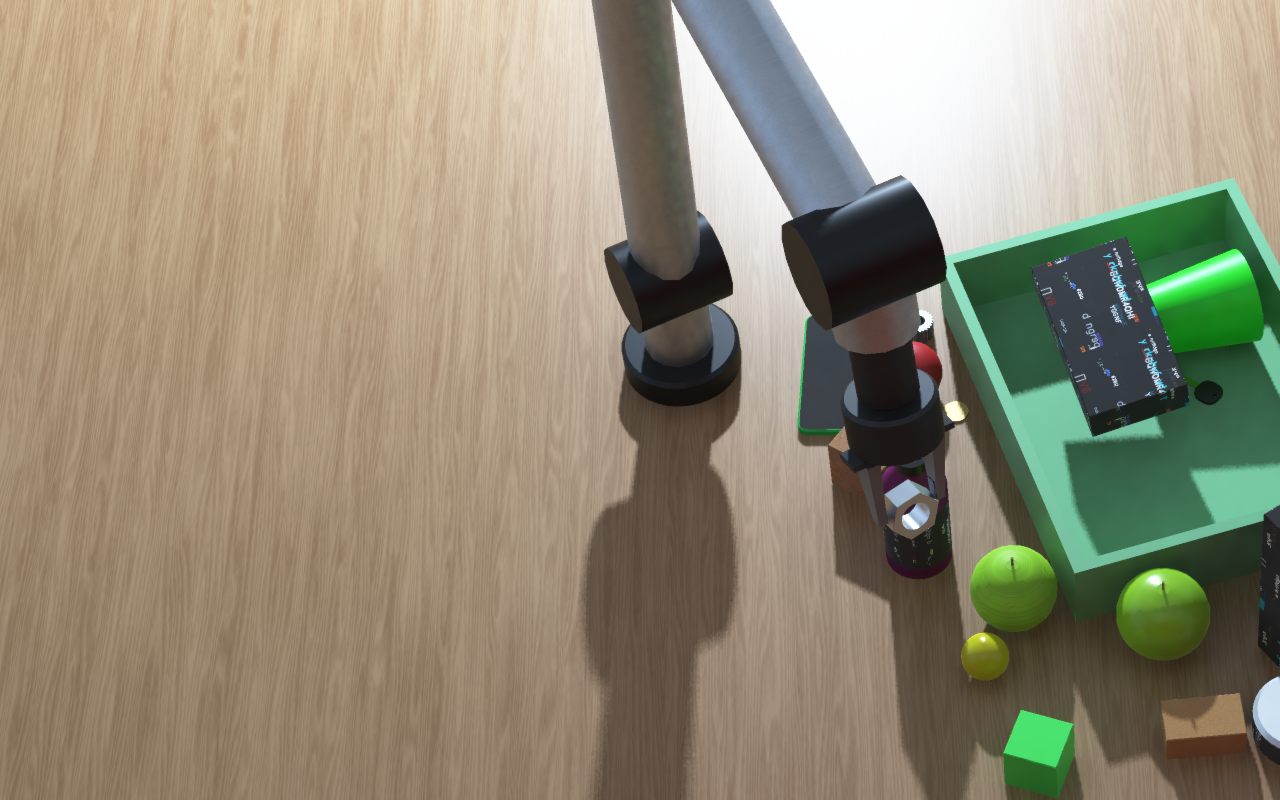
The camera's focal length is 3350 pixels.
straight-line distance the nut at [918, 516] to the key at [1205, 391]:
2 feet
the spot at pixel [998, 788] distance from the spot at pixel [894, 236]:
2 feet
measured depth of the nut at [918, 516]:
9 feet
camera range to the cup at [1210, 304]:
10 feet
proximity winner the spot at pixel [998, 788] vs the spot at pixel [23, 268]:
the spot at pixel [998, 788]
estimated 3D distance, the spot at pixel [1154, 366] to the ball at [985, 656]:
1 foot
